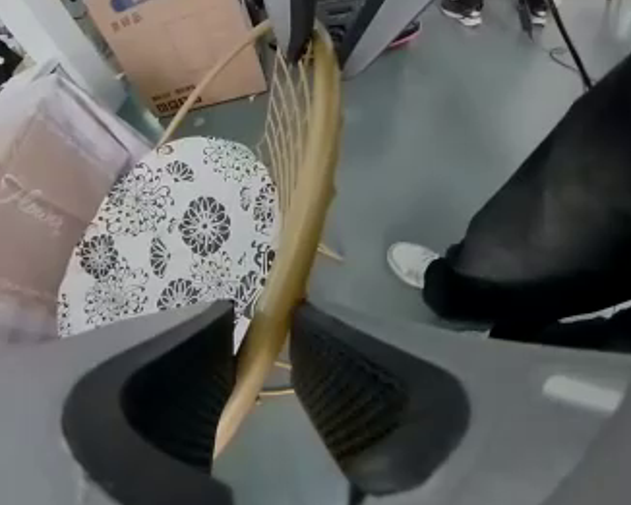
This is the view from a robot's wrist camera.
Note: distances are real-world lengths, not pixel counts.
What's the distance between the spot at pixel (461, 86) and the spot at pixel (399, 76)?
26 cm.

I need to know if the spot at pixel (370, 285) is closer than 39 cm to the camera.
No.

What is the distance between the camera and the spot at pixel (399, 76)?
106 cm.

